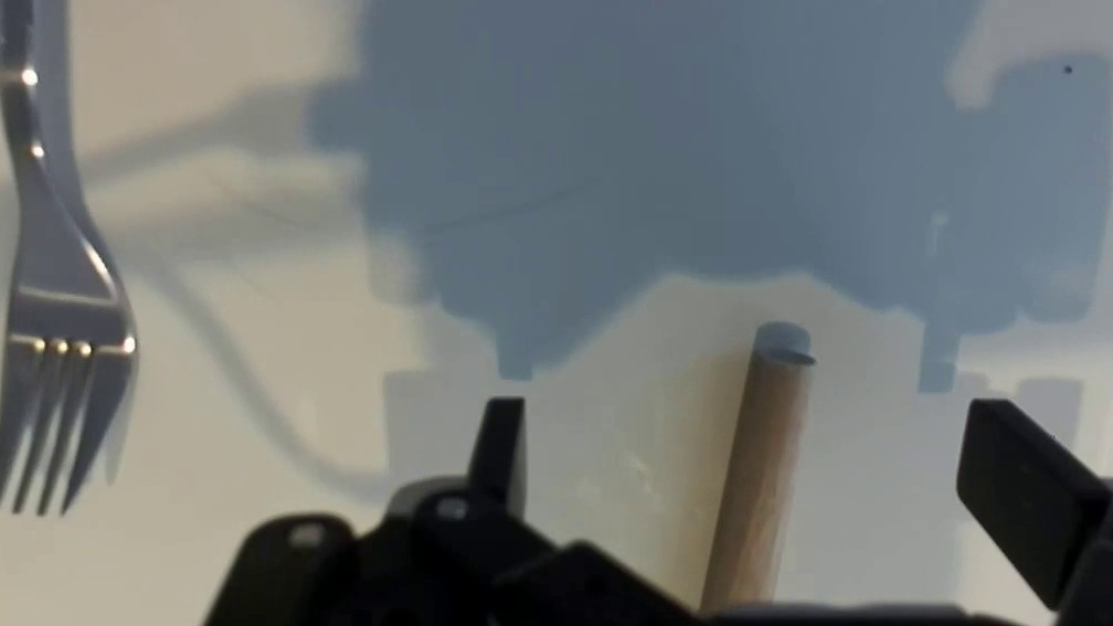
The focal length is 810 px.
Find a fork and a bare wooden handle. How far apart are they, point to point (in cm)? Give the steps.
Fork: at (65, 314), depth: about 17.6 cm
Bare wooden handle: at (760, 457), depth: about 17.9 cm
Difference across the image: about 15.4 cm
Depth difference = 17.9 - 17.6 = 0.3 cm
Total distance = sqrt(difference across the image^2 + depth difference^2) = sqrt(15.4^2 + 0.3^2) = 15.4 cm
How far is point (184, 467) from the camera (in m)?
0.188
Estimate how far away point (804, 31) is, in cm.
16.2
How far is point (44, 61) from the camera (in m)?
0.164
